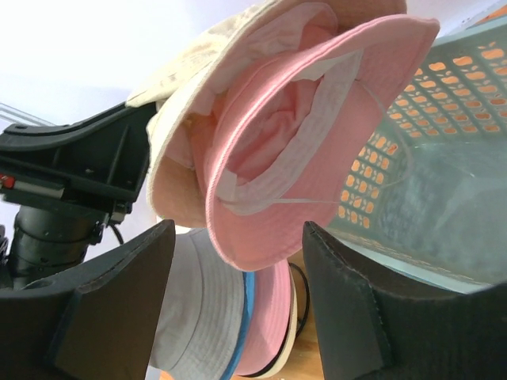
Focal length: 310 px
Q1. The basket located at (423,205) is where the pink brim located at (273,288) has to end up. Which way does it move, left or right?
A1. Right.

Q2. On the screen, to get to the basket located at (423,205), which vertical direction does the pink brim need to take?
A2. Up.

Q3. Assess: does a 22 cm forward motion of the gripper take the fingertips past the basket located at (423,205)?
A3. Yes.

